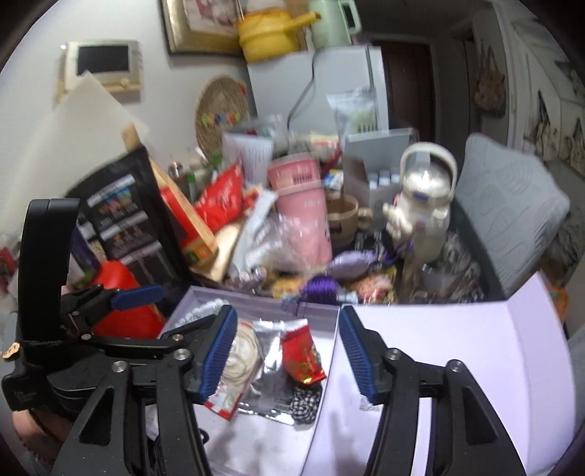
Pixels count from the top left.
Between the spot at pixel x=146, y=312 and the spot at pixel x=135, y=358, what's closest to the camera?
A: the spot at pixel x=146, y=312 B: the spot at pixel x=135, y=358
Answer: B: the spot at pixel x=135, y=358
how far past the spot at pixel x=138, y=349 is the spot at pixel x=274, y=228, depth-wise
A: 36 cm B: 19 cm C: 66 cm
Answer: B: 19 cm
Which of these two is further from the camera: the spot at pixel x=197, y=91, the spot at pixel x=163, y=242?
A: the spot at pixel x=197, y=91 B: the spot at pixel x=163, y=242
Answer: A: the spot at pixel x=197, y=91
